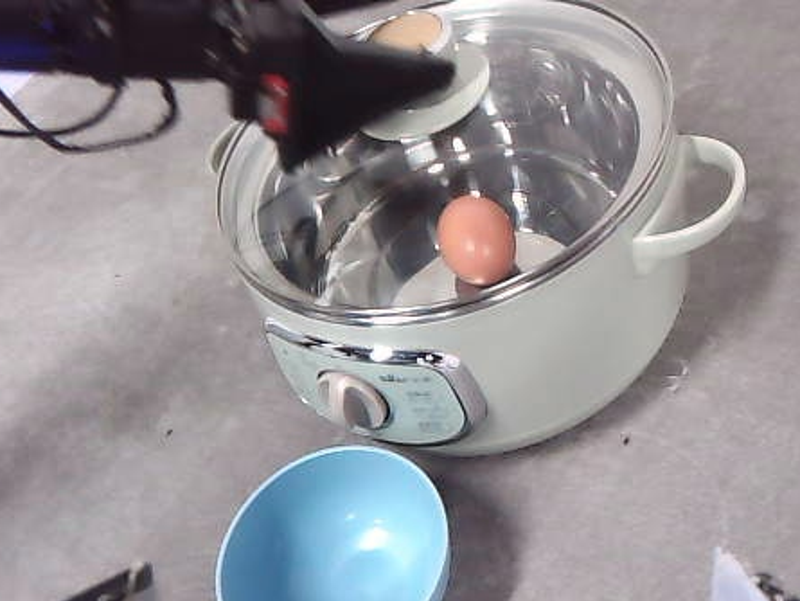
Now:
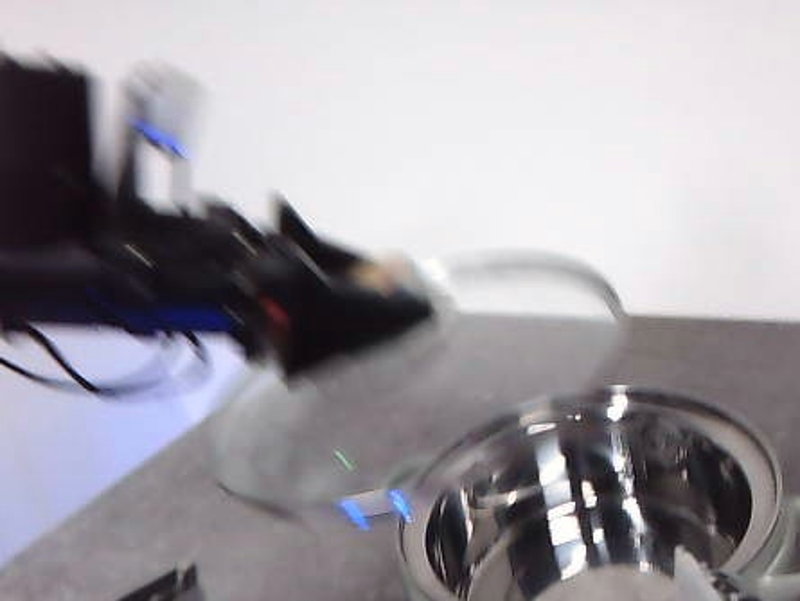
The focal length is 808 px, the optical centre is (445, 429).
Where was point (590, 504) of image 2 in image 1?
[463, 162]
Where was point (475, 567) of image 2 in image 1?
[332, 248]
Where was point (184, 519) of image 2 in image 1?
[19, 202]
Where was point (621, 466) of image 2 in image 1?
[497, 109]
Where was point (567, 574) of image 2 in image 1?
[440, 244]
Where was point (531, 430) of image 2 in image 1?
hidden
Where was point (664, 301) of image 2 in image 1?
out of view
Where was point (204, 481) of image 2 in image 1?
[38, 155]
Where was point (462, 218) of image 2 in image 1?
out of view
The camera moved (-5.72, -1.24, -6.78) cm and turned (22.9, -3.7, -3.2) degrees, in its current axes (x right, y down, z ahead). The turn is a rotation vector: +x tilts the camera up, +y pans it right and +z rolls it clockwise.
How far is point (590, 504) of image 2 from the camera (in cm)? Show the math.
In image 1: (463, 162)
Lens distortion: small
Corrected for the turn = (463, 162) rotated by (-22.9, 3.7, 3.2) degrees = (519, 497)
Disparity in x = 519 - 590 = -71 px
Pixels from centre = 519 - 445 = 74 px
Depth = (focal length * move right - pixels from centre * move ahead) / disparity = (808 * (-5.72) - 74 * (-6.78)) / (-71) = (-4621.76 - (-501.72)) / (-71) = -4120.04 / (-71) = 58.0 cm
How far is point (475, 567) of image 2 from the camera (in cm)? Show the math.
In image 1: (332, 248)
Lens distortion: small
Corrected for the turn = (332, 248) rotated by (-22.9, 3.7, 3.2) degrees = (387, 571)
Disparity in x = 387 - 475 = -88 px
Pixels from centre = 387 - 445 = -58 px
Depth = (focal length * move right - pixels from centre * move ahead) / disparity = (808 * (-5.72) - (-58) * (-6.78)) / (-88) = (-4621.76 - 393.24) / (-88) = -5015 / (-88) = 57.0 cm
